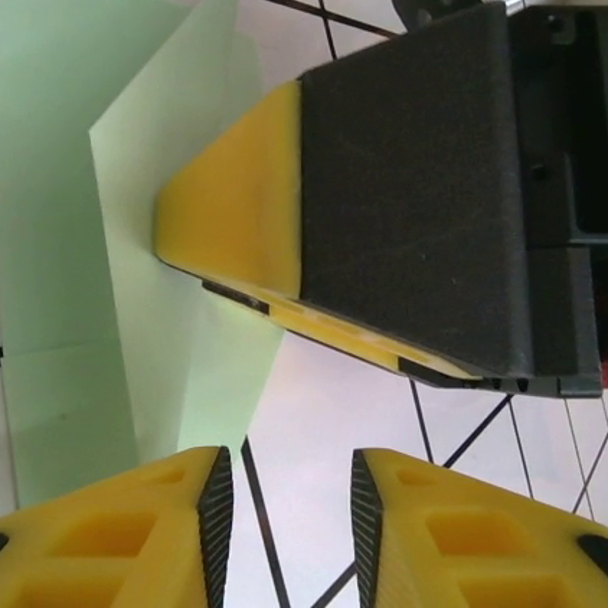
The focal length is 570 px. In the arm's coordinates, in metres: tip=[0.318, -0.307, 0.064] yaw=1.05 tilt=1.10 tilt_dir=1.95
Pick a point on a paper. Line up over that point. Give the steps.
Paper: pixel (103, 399)
Spot straight below the gripper: (102, 466)
Error right in the picture ≈ -0.002 m
Error up in the picture ≈ 0.015 m
Picture right, in the arm's axes = (cos(yaw), sin(yaw)) = (cos(1.05), sin(1.05)) = (0.498, 0.867)
Picture up, in the arm's axes = (-sin(yaw), cos(yaw)) = (-0.867, 0.498)
Move = error right × picture right + error up × picture up = -0.002 × (0.498, 0.867) + 0.015 × (-0.867, 0.498) = (-0.014, 0.006) m
New position = tip + move = (0.318, -0.307) + (-0.014, 0.006) = (0.304, -0.301) m
Length of the move = √((-0.014)² + 0.006²) = 0.015 m
Lined up before the move (within 0.02 m)? 0.015 < 0.02, so yes
